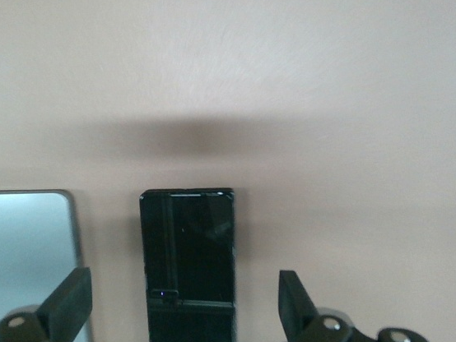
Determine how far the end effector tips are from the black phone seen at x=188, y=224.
7 centimeters.
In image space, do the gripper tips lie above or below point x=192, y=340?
Above.
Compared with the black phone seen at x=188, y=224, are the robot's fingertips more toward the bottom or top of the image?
Bottom.
